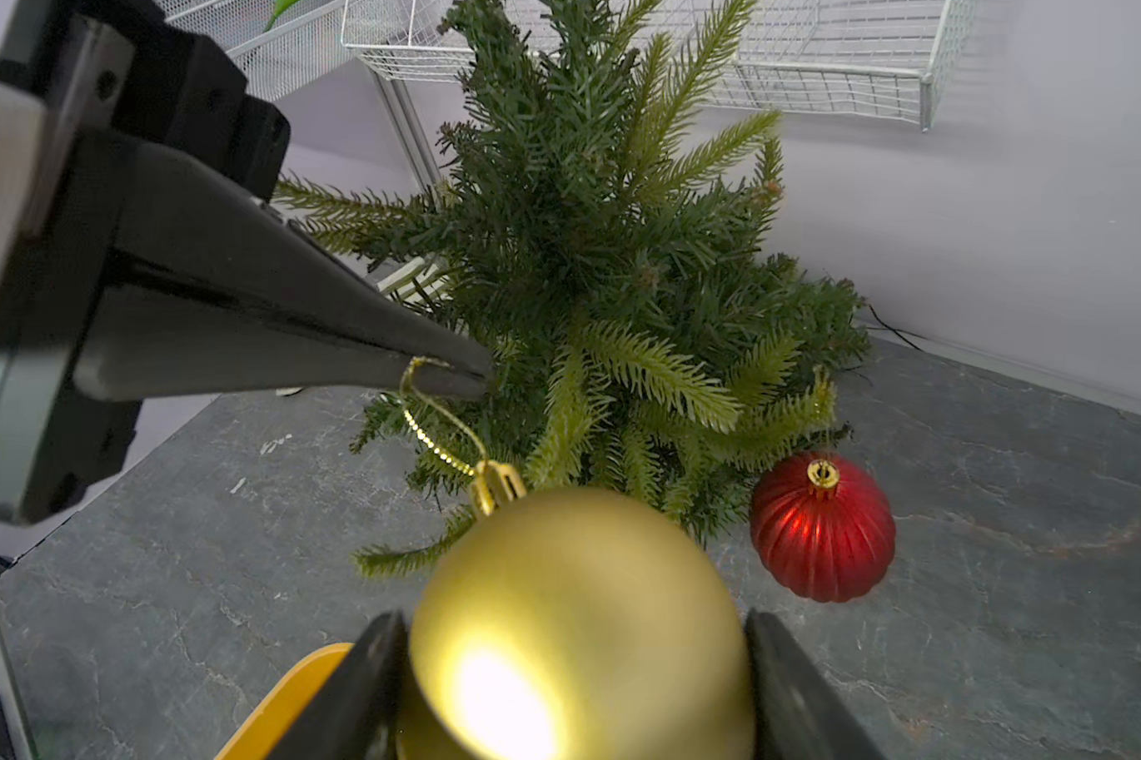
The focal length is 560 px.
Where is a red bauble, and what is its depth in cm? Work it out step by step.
Position in the image: (819, 508)
Endpoints: (817, 599), (829, 455)
Size in the image = √((829 - 817)² + (599 - 455)²) = 144 px
Actual size ≈ 5.4 cm
Distance from the camera = focal length · actual size / size in the image = 560 · 5.4 / 144 = 21.0 cm
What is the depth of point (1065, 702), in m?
0.341
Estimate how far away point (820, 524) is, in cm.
21.6
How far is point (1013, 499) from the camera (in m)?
0.427
